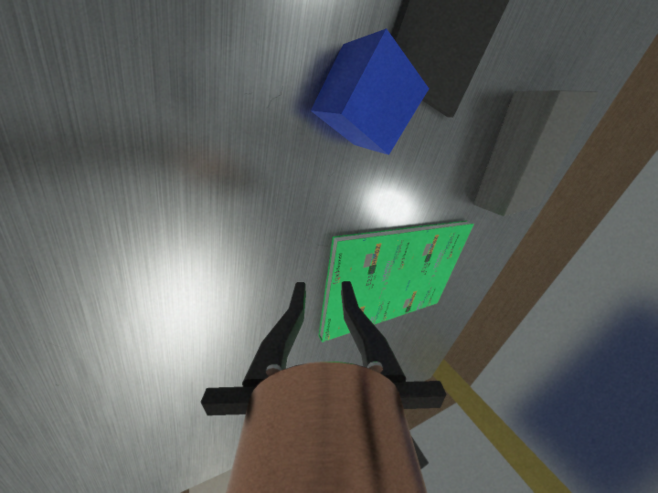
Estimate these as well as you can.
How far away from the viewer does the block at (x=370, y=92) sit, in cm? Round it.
15 centimetres
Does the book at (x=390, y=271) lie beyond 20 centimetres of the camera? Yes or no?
yes
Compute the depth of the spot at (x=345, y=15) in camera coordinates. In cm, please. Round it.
17 centimetres
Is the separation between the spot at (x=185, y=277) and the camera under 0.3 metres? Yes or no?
yes
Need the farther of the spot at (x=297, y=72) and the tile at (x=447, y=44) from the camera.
the tile at (x=447, y=44)
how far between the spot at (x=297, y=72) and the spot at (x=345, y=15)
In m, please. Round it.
0.05 metres
